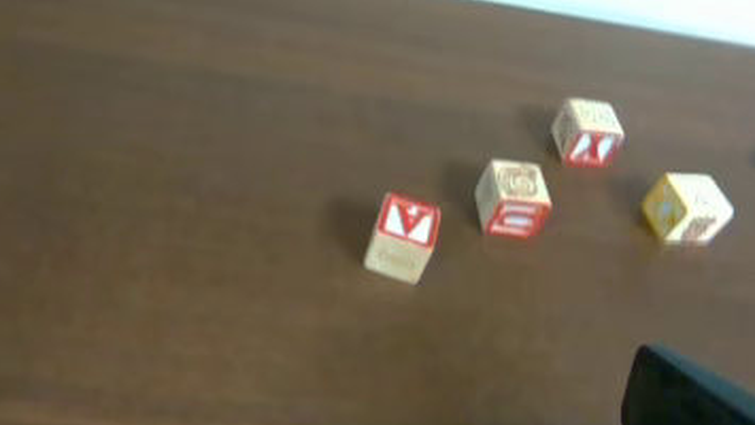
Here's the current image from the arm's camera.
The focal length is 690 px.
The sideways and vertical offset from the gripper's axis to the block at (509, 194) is 12.3 cm to the right and 12.3 cm down.
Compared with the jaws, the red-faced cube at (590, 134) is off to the right.
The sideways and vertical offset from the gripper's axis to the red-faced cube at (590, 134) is 19.2 cm to the right and 11.7 cm down.
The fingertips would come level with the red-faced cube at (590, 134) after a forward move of 32.7 cm.
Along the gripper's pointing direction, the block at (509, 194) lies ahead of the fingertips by 26.3 cm.
